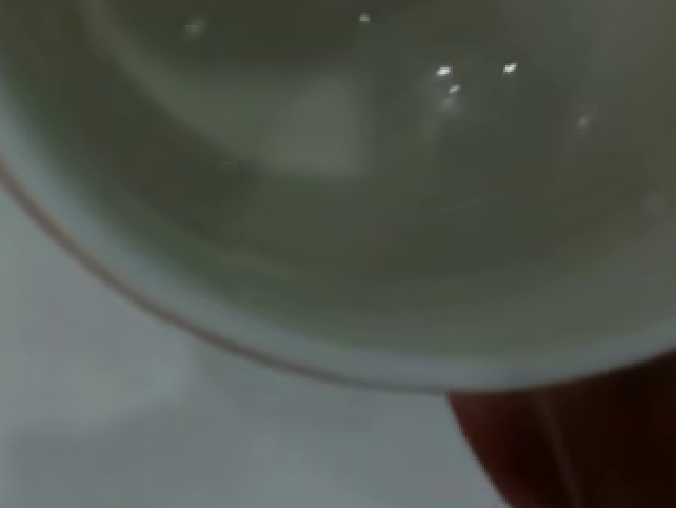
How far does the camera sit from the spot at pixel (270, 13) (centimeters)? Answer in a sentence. The spot at pixel (270, 13) has a depth from the camera of 17.6cm.
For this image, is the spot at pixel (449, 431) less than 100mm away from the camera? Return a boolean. False
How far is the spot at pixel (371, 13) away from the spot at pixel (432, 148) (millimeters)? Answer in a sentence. The straight-line distance between the spot at pixel (371, 13) and the spot at pixel (432, 148) is 21mm.
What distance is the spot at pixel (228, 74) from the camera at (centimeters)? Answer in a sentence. Relative to the camera, the spot at pixel (228, 74) sits at a depth of 17.7cm.
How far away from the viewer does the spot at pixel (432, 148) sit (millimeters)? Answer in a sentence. Relative to the camera, the spot at pixel (432, 148) sits at a depth of 185mm.
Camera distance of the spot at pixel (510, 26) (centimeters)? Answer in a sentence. From the viewpoint of this photo, the spot at pixel (510, 26) is 18.3cm away.
